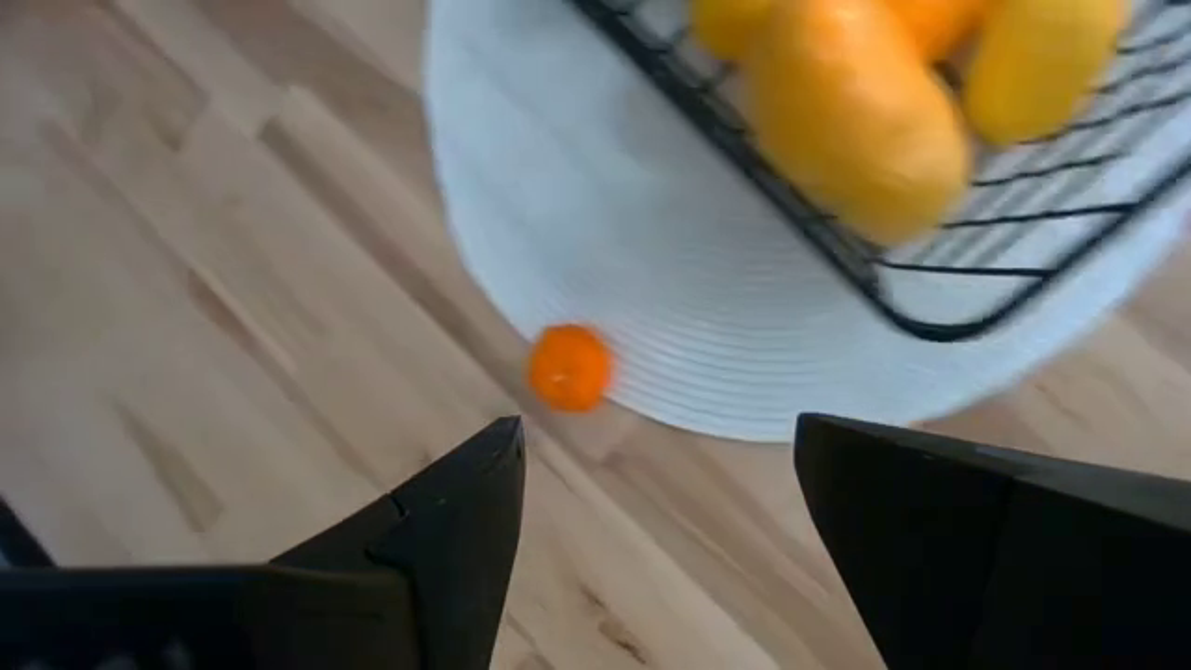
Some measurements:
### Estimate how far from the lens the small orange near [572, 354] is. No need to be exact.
0.29 m.

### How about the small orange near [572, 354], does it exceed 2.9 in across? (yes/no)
No.

